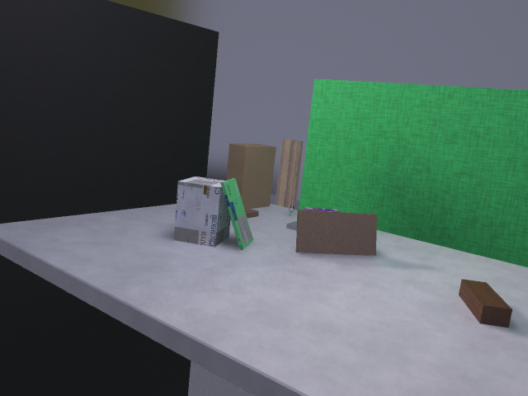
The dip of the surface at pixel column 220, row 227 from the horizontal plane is 90 deg.
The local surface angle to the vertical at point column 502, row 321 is 0 deg.
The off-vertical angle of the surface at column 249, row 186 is 0 deg.
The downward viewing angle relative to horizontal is 10 deg.
